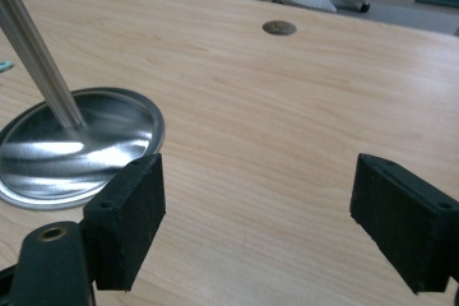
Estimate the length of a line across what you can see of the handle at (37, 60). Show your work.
Physical size ≈ 1.8 cm
Endpoints: (26, 67), (49, 53)
Size in the image = √((49 - 26)² + (67 - 53)²) = 27 px
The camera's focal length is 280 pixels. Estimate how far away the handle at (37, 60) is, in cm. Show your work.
Distance from the camera = focal length · physical size / size in the image = 280 · 1.8 / 27 = 18.7 cm
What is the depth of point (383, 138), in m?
0.251
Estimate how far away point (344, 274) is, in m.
0.171
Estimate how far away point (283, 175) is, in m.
0.221
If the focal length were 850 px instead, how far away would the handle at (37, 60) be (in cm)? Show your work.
Distance from the camera = focal length · physical size / size in the image = 850 · 1.8 / 27 = 56.7 cm
